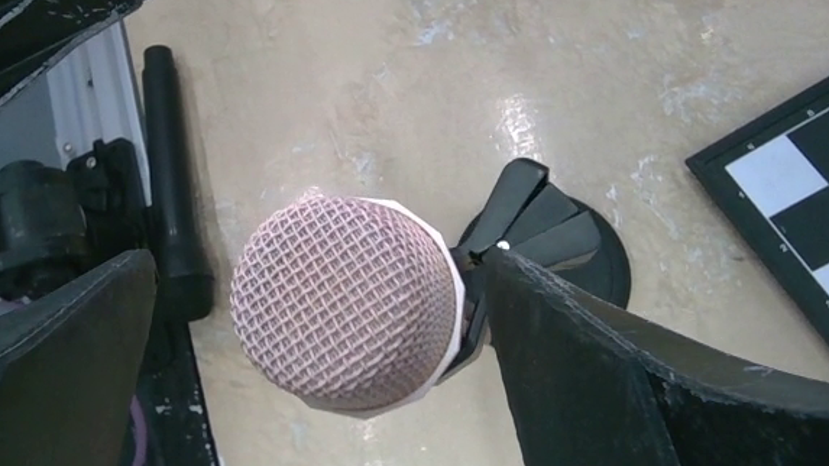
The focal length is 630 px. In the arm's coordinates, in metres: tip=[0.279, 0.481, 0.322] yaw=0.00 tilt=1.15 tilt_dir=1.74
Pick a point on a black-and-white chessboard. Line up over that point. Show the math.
Black-and-white chessboard: pixel (809, 177)
Going straight down, the gripper lands at: (313, 297)
Offset right in the picture ≈ 0.196 m
Offset up in the picture ≈ 0.091 m
Picture right, in the arm's axes = (cos(yaw), sin(yaw)) = (cos(0.00), sin(0.00)) = (1.000, 0.000)
Picture up, in the arm's axes = (-sin(yaw), cos(yaw)) = (0.000, 1.000)
Move = offset right * picture right + offset up * picture up = 0.196 * (1.000, 0.000) + 0.091 * (0.000, 1.000) = (0.196, 0.091) m
Goal = tip + move = (0.279, 0.481) + (0.196, 0.091) = (0.475, 0.572) m
Length of the move = sqrt(0.196^2 + 0.091^2) = 0.216 m
Lined up before moving (within 0.02 m)? 0.216 >= 0.02, so no
